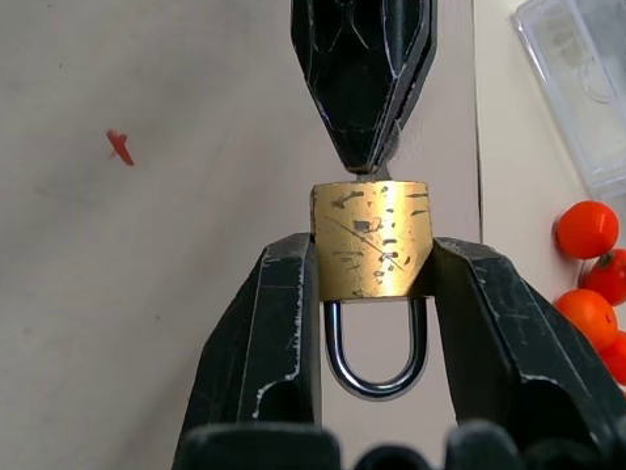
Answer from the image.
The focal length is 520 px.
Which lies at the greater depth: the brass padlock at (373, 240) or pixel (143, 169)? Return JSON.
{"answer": "pixel (143, 169)"}
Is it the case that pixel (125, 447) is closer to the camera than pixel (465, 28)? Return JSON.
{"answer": true}
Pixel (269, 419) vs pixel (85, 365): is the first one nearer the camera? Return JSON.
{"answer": true}
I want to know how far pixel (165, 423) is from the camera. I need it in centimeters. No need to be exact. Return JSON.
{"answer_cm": 19}
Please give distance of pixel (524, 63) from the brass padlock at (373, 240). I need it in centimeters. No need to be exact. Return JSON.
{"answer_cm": 36}
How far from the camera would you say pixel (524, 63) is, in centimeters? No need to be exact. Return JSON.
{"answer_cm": 40}
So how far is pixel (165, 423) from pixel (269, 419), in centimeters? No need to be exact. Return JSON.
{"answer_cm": 14}
